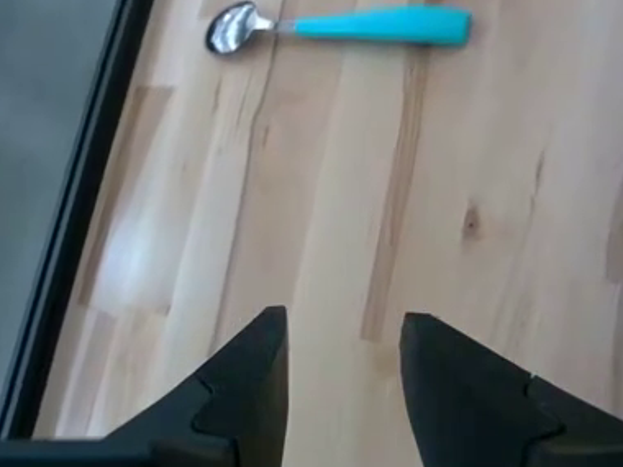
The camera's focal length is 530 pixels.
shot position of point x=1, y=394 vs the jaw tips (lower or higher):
Lower.
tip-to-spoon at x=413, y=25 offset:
5.5 cm right, then 6.6 cm up, then 22.3 cm forward.
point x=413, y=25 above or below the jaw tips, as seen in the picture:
Above.
